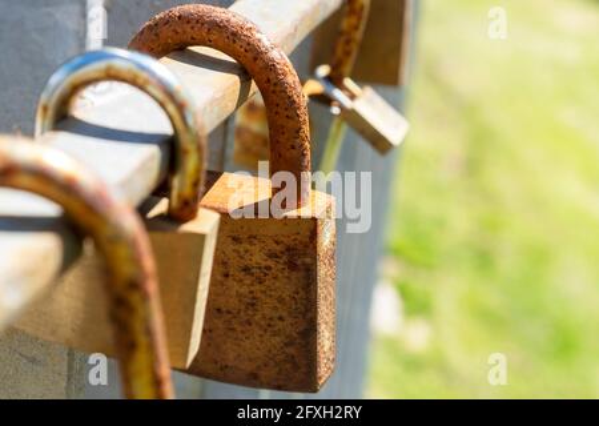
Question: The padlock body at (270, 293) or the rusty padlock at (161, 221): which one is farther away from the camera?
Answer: The padlock body

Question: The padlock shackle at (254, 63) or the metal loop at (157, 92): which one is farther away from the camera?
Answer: The padlock shackle

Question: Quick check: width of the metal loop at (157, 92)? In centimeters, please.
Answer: 3 centimeters

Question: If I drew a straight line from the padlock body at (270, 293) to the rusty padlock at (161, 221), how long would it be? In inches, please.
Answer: 3 inches

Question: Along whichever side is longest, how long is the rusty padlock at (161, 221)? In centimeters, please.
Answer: 6 centimeters

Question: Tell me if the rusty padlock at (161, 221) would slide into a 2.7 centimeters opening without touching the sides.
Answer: No

